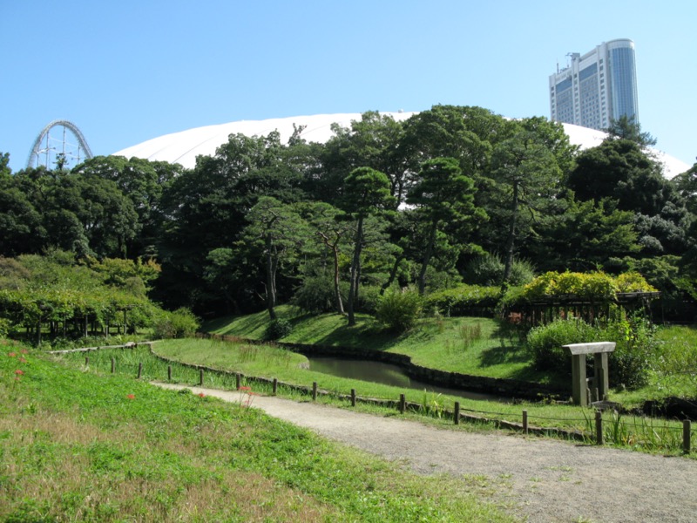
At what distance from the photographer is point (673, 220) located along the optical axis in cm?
3544

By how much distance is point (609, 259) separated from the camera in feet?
93.3

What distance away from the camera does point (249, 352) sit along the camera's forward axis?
2030cm

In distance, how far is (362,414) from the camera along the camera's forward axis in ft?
35.6

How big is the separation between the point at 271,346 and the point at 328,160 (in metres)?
24.6

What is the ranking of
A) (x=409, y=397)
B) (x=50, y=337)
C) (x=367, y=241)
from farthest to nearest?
(x=367, y=241) → (x=50, y=337) → (x=409, y=397)

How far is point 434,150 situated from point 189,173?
20448 mm

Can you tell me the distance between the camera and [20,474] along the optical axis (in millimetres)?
4797

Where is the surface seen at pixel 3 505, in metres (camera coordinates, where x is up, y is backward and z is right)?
(-1.87, -4.32, -2.66)

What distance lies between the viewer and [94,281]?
3306cm

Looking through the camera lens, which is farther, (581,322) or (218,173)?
(218,173)

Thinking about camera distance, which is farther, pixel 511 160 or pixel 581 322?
pixel 511 160

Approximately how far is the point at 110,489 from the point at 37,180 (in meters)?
47.0

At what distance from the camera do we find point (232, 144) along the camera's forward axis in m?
46.3

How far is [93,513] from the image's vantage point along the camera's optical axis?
4.31 meters

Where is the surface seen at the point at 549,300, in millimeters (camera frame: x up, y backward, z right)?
(-1201, -17406, 6221)

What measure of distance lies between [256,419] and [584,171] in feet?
113

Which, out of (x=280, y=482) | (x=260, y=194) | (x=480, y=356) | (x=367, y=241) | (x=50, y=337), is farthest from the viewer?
(x=260, y=194)

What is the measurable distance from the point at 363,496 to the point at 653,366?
10562mm

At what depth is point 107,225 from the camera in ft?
146

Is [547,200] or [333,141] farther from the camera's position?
[333,141]

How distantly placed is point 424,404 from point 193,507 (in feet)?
23.4

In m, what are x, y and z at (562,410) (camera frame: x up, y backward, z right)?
(-2.94, -11.04, 4.20)
